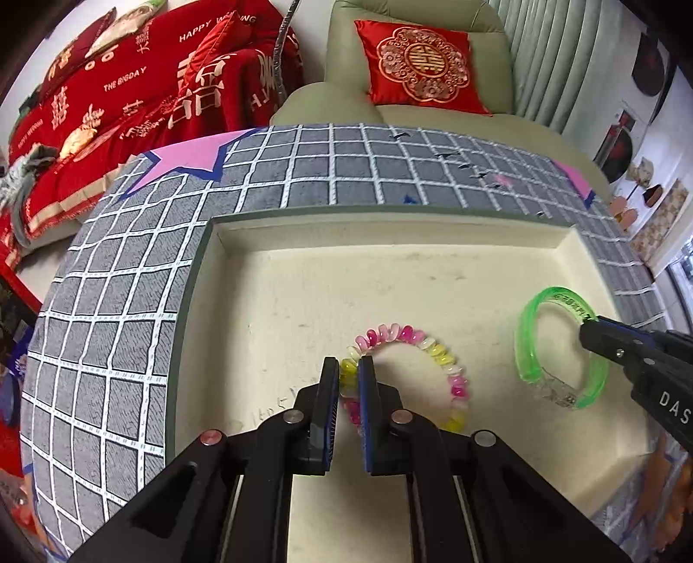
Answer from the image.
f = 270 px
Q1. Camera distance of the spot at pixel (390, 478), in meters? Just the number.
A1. 0.103

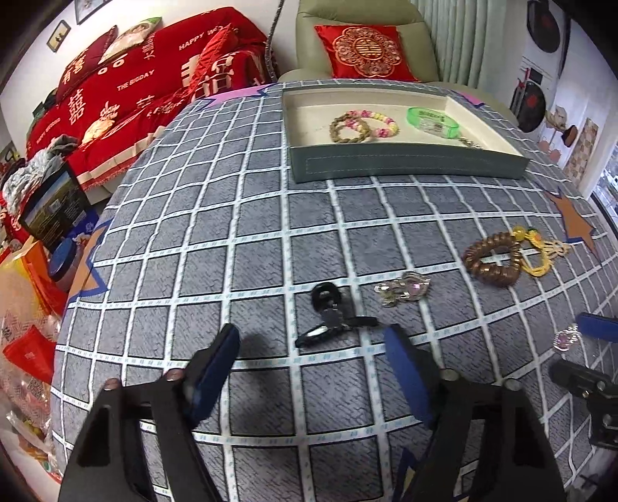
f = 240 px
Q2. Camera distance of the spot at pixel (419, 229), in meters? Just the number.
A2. 0.159

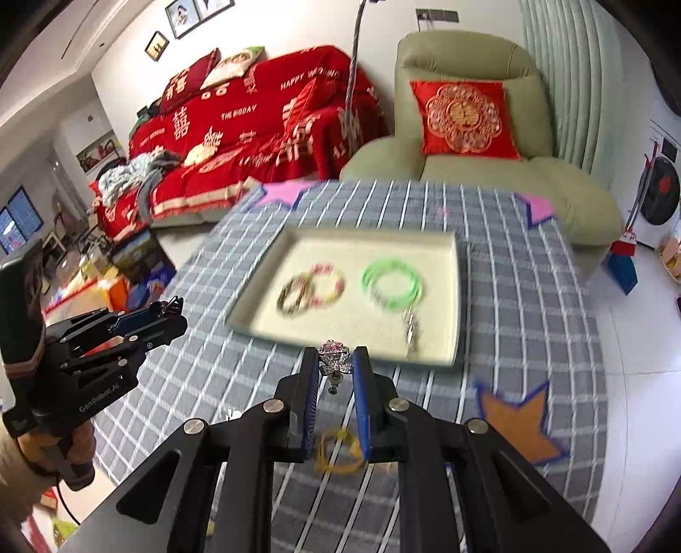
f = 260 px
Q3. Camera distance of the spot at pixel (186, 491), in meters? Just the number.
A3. 0.039

